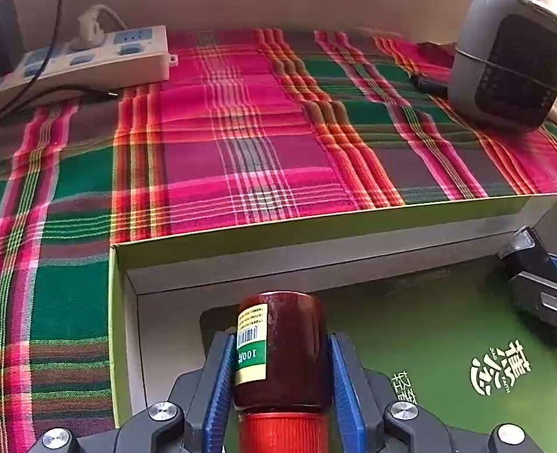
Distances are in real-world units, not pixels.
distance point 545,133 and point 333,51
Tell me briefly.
roughly 25.7 centimetres
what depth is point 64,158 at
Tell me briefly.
The depth is 19.0 centimetres.
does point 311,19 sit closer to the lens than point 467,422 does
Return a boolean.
false
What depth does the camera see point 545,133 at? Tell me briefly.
32.0 centimetres, roughly.
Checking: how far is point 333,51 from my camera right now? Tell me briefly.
Estimated at 33.7 centimetres.
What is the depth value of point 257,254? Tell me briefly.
Around 13.9 centimetres.
